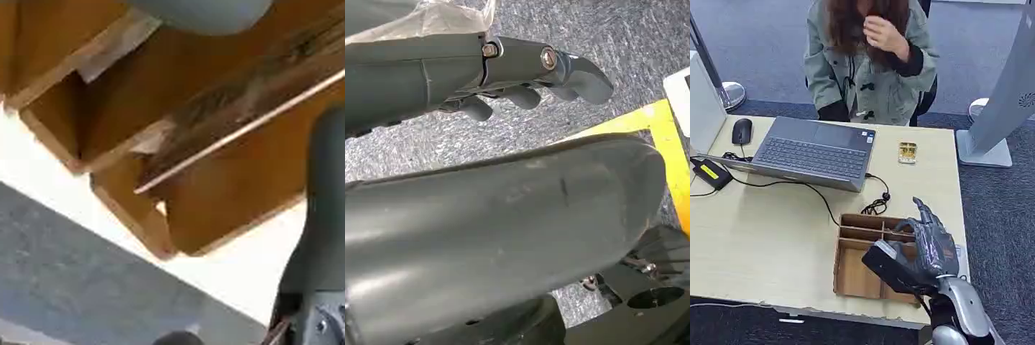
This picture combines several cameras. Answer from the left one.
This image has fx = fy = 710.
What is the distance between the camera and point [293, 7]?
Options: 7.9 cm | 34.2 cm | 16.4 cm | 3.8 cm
16.4 cm
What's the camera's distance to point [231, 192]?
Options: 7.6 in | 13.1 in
7.6 in
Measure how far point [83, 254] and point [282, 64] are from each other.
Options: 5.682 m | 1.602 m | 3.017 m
1.602 m
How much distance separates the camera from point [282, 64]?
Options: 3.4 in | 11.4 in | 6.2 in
6.2 in
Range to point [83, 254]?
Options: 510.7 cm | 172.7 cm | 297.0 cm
172.7 cm
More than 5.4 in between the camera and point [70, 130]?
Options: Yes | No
Yes
